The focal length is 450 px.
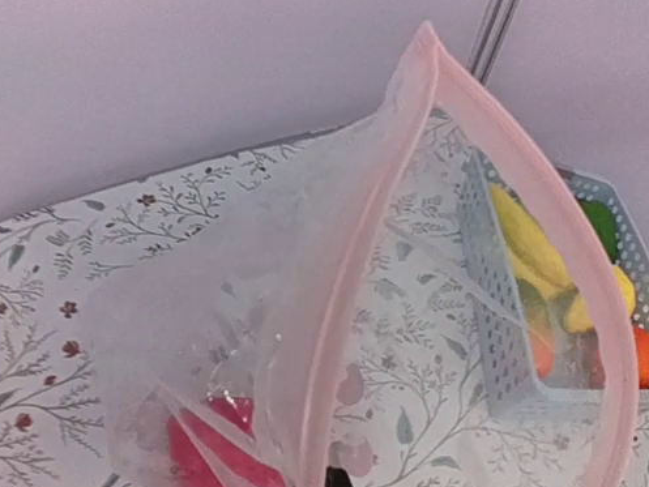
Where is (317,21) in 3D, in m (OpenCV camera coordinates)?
(-0.007, -0.249, 0.459)

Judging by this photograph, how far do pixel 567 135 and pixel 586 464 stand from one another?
45.3cm

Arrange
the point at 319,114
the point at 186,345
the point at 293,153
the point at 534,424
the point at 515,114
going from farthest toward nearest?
the point at 515,114 → the point at 319,114 → the point at 293,153 → the point at 534,424 → the point at 186,345

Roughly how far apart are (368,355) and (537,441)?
0.568 ft

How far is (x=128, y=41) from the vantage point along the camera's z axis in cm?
35.9

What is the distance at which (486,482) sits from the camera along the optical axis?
1.008 feet

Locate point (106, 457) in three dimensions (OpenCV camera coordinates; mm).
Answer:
(-159, 155, 273)

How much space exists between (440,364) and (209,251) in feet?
0.758

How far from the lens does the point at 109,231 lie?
40.5 cm

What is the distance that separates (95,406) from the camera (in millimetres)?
296

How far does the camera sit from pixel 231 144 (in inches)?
20.63

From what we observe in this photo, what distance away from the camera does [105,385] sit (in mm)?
308

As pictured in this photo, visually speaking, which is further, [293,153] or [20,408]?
[293,153]

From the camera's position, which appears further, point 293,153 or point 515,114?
point 515,114

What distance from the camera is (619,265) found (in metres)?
0.447

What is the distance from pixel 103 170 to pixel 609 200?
595mm

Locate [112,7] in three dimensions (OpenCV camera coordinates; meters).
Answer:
(-0.185, -0.210, 0.326)

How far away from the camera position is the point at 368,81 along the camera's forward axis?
57.0 centimetres

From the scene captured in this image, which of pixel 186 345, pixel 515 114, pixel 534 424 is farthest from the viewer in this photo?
pixel 515 114

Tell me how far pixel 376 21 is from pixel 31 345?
50.8 centimetres

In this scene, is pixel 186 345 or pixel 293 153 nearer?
pixel 186 345

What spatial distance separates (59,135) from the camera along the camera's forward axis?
382 millimetres

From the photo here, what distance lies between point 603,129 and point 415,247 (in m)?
0.339
